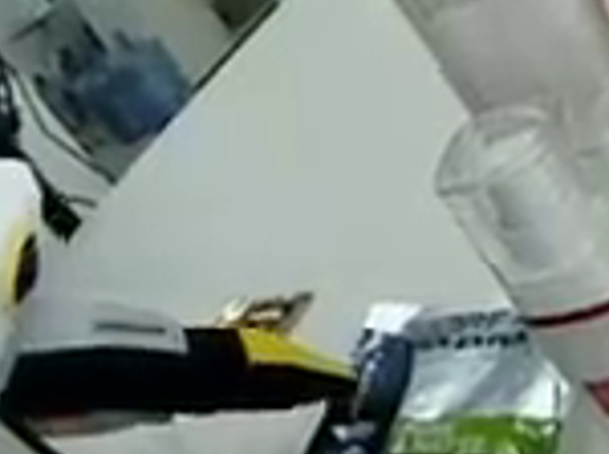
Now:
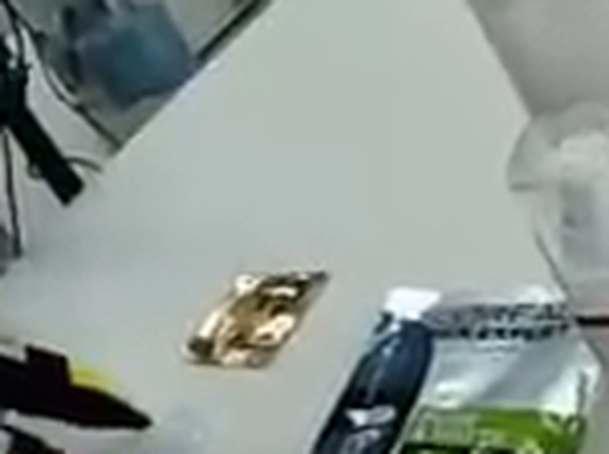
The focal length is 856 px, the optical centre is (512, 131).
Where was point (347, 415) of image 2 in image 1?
[331, 432]
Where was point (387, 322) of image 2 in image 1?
[369, 337]
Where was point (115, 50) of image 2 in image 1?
[113, 89]
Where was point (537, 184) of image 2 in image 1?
[466, 188]
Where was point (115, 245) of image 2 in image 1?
[113, 277]
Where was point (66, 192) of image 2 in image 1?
[65, 230]
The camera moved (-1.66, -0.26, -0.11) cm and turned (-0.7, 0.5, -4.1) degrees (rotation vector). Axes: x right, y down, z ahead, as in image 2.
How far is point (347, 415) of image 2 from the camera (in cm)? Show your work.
In image 1: (331, 432)
Lens distortion: too large to triangulate
Depth ≈ 31.7 cm
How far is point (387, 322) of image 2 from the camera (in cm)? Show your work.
In image 1: (369, 337)
Lens distortion: too large to triangulate
Depth ≈ 35.9 cm
